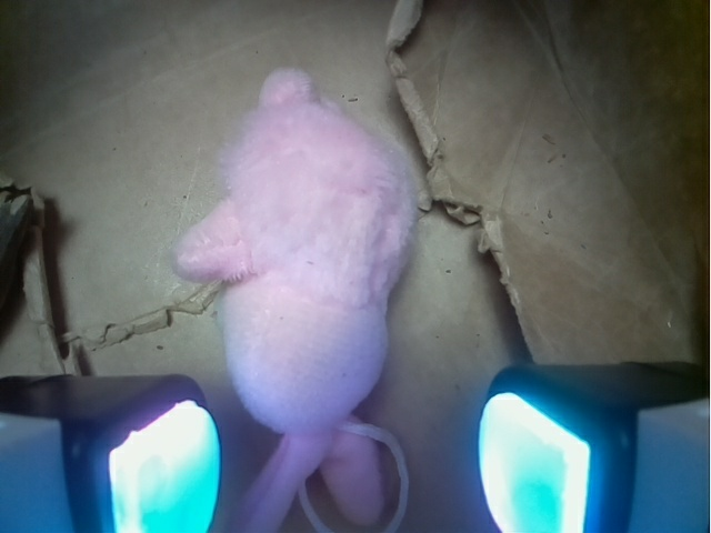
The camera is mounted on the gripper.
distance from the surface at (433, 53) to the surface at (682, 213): 83 millimetres
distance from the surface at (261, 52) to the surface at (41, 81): 61 millimetres
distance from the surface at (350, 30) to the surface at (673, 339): 125 millimetres
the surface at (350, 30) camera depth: 100 millimetres
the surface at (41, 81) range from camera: 91 millimetres
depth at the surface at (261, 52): 99 millimetres
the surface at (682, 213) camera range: 94 millimetres
